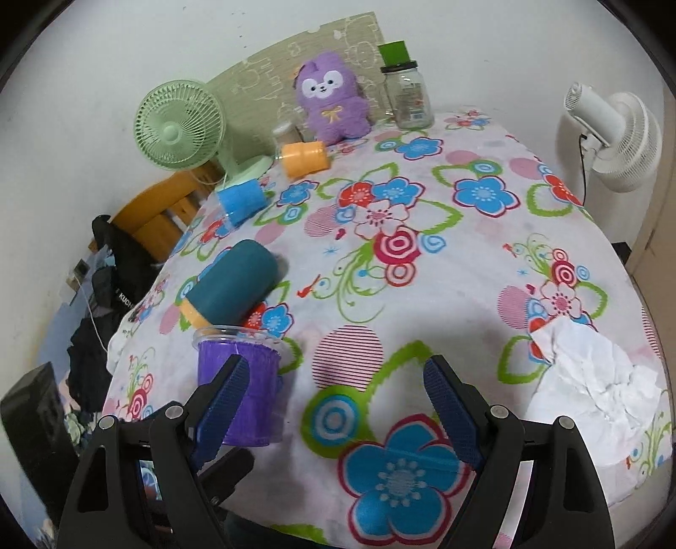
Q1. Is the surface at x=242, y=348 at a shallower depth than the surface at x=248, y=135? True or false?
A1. true

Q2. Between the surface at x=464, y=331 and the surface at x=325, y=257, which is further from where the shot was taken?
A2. surface at x=325, y=257

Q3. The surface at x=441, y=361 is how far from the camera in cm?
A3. 10.4

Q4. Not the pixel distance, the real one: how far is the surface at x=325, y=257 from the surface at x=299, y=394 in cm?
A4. 14.5

